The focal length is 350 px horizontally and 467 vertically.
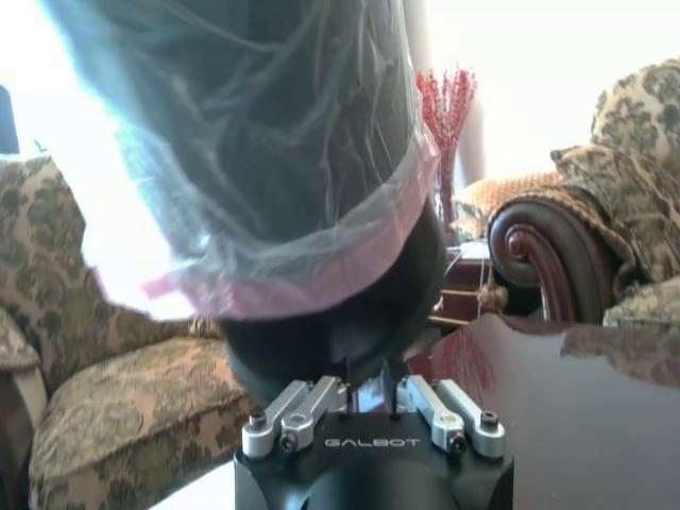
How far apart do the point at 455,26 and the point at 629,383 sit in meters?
2.103

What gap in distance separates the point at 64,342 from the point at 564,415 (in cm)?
127.2

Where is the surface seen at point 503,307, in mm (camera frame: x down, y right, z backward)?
(120, 530, -1142)

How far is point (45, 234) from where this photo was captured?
1032 millimetres

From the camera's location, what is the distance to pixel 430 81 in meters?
2.061

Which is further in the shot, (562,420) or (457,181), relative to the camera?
(457,181)

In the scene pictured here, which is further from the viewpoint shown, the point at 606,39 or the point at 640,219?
the point at 606,39

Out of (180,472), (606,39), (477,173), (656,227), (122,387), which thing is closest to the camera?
(180,472)

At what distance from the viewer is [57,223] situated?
3.453ft

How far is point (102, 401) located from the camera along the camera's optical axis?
2.389ft

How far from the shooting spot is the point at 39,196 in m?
1.039

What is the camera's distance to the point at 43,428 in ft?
2.207

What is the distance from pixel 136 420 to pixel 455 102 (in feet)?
6.520

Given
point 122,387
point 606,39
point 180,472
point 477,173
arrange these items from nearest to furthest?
point 180,472 → point 122,387 → point 606,39 → point 477,173

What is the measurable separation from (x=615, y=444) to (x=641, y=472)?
0.033m

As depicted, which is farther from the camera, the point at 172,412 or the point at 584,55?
the point at 584,55

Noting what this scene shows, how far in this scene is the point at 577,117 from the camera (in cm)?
165.8

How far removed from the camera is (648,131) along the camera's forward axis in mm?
1227

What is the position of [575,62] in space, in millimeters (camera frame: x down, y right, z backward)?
(-708, 1109, -1639)

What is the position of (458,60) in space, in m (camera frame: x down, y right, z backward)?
(-0.919, 0.704, -2.110)

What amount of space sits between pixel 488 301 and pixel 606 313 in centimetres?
33.5

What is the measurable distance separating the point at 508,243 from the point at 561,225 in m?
0.150

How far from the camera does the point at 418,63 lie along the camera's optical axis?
231.3cm
